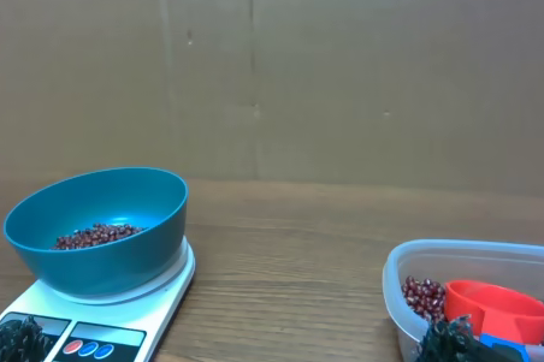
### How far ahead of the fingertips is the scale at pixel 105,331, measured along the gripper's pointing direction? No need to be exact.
Roughly 18 centimetres ahead of the tips.

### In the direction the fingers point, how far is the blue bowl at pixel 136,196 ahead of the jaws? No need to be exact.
About 33 centimetres.

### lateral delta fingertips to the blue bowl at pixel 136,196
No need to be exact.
Close to 11 centimetres to the left.

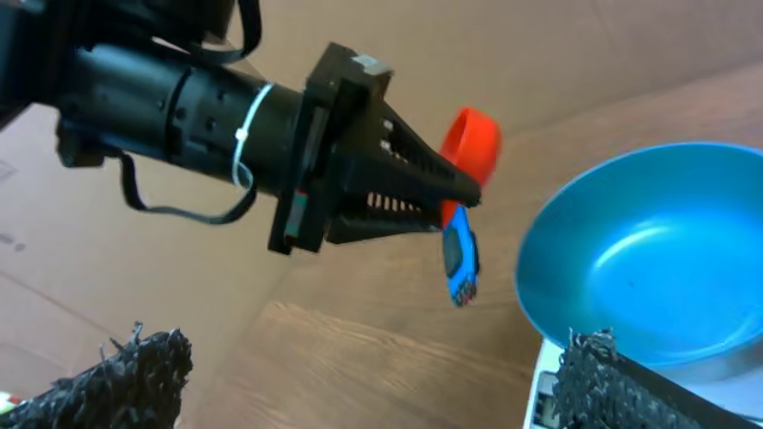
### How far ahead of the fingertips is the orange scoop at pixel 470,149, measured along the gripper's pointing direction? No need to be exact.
Roughly 15 centimetres ahead of the tips.

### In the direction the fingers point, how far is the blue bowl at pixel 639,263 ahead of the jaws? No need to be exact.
About 18 centimetres.

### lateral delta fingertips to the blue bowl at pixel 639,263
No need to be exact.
Close to 20 centimetres to the right.

